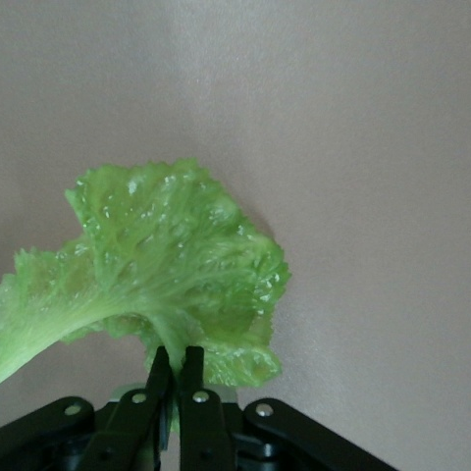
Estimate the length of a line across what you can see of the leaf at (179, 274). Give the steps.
Actual span ≈ 11.5 cm
Edges: (1, 279), (288, 272)
Apparent span = √((288 - 1)² + (279 - 272)²) = 287 px
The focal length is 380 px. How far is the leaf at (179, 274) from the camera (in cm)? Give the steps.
Depth = focal length × actual span / apparent span = 380 × 11.5 / 287 = 15.2 cm
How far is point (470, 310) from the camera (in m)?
0.197
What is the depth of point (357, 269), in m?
0.194
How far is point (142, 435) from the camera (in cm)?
9.9
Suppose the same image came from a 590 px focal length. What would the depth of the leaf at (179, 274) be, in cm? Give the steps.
Depth = focal length × actual span / apparent span = 590 × 11.5 / 287 = 23.6 cm
